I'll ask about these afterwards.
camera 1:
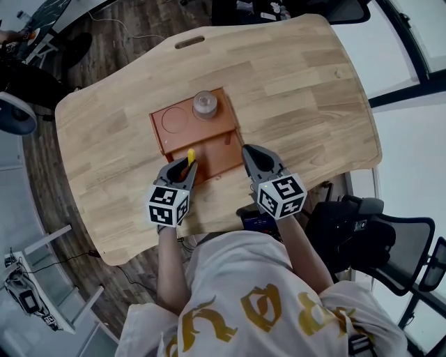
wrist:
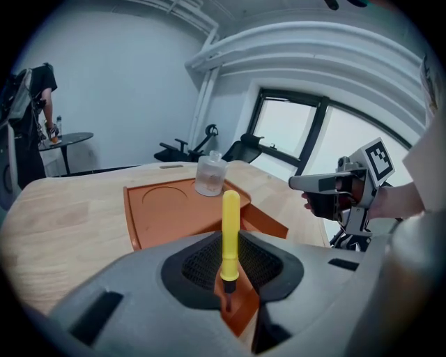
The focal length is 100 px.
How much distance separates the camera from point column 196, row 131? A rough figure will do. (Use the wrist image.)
Around 161 centimetres.

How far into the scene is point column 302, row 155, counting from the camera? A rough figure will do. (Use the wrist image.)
Around 107 centimetres.

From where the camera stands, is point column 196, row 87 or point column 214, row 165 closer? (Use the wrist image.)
Point column 214, row 165.

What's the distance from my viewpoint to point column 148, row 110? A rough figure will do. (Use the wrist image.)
Around 126 centimetres.

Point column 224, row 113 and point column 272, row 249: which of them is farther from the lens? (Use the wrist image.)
Point column 224, row 113.

